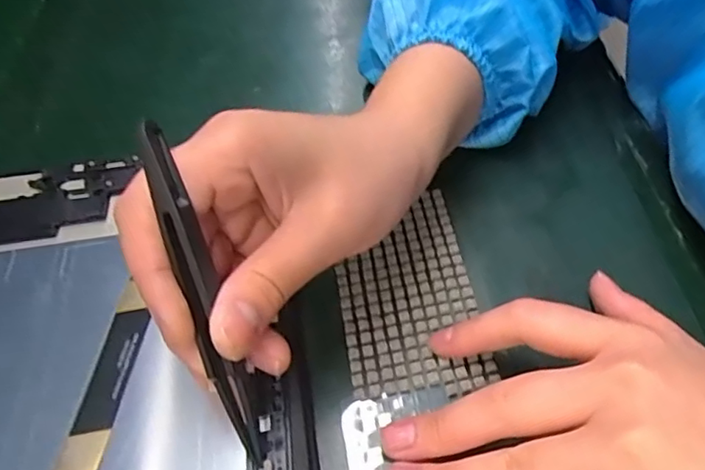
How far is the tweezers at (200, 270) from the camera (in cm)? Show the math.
Opposite edges: (145, 119), (257, 464)
Real size across the line of sight ~ 11.0 cm
Apparent size = sqrt((257 - 145)**2 + (464 - 119)**2) = 363 px
Focal length ~ 570 px
Depth = focal length * real size / apparent size = 570 * 11.0 / 363 = 17.3 cm
